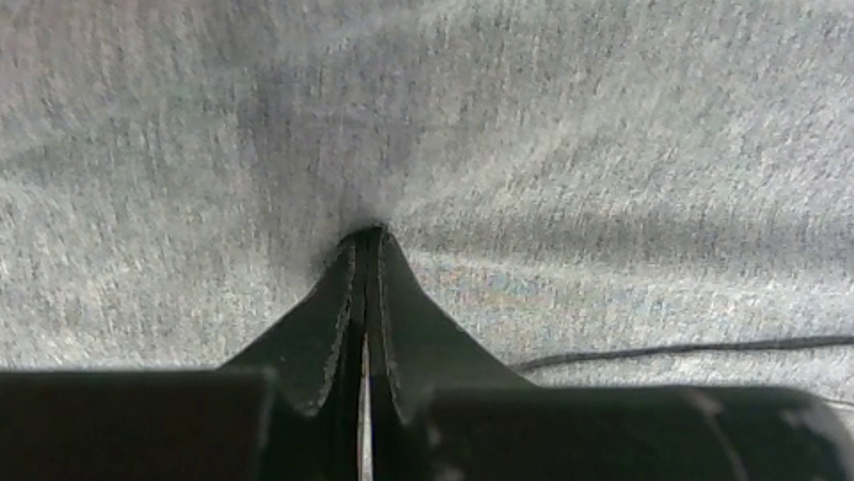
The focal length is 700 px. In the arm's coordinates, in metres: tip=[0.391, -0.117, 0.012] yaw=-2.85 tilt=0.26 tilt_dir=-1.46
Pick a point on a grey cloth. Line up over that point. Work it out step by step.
Grey cloth: pixel (148, 25)
Spot straight below the gripper: (364, 228)
Error right in the image ≈ -0.037 m
Error up in the image ≈ 0.052 m
Image right, in the arm's axes = (cos(yaw), sin(yaw)) = (cos(-2.85), sin(-2.85)) = (-0.958, -0.287)
Image up, in the arm's axes = (-sin(yaw), cos(yaw)) = (0.287, -0.958)
Move = error right · image right + error up · image up = -0.037 · (-0.958, -0.287) + 0.052 · (0.287, -0.958) = (0.050, -0.039) m
Target = tip + move = (0.391, -0.117) + (0.050, -0.039) = (0.441, -0.156) m
Length of the move = √(0.050² + (-0.039)²) = 0.063 m
Lined up before moving (within 0.02 m)? 0.063 ≥ 0.02, so no
